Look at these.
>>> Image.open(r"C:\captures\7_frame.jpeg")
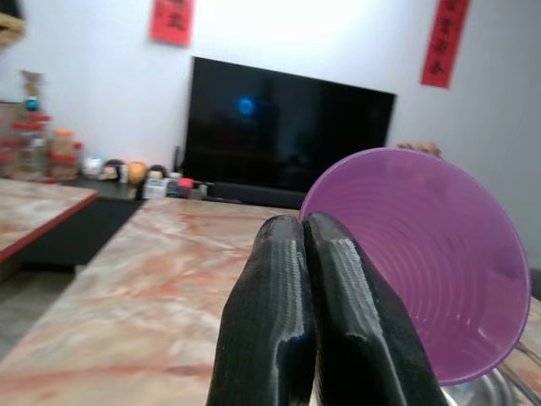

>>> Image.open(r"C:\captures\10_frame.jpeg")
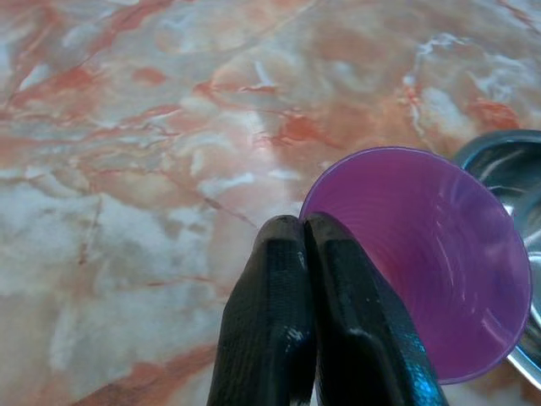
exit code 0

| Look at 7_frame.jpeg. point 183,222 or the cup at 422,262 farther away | point 183,222 |
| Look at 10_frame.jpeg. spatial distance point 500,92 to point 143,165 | 301 millimetres |
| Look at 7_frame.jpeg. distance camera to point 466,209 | 130 millimetres |
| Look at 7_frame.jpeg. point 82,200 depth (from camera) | 891 millimetres |
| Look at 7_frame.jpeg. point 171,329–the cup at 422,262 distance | 372 millimetres |
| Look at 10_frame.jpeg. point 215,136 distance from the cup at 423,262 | 163 millimetres |
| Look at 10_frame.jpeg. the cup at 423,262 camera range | 146 millimetres |
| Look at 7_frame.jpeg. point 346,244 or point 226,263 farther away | point 226,263 |
